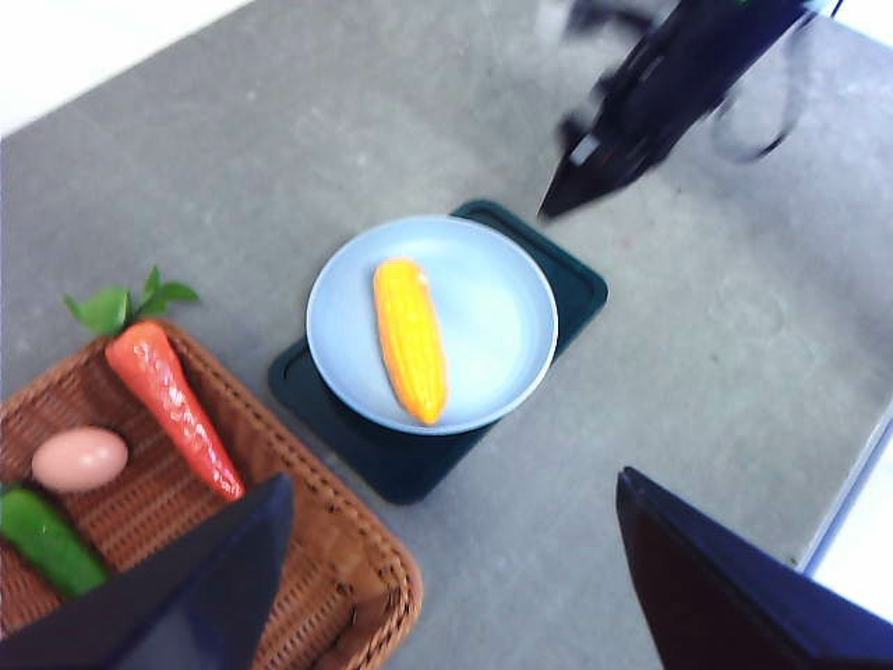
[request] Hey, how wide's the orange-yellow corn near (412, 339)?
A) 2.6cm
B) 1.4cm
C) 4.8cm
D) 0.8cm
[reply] C
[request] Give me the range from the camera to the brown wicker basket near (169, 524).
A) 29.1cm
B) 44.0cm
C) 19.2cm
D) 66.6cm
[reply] B
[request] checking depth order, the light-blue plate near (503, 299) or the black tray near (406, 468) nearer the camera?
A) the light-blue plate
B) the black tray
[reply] B
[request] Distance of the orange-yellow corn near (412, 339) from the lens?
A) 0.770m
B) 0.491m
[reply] B
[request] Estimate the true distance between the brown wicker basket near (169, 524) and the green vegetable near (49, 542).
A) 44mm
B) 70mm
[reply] B
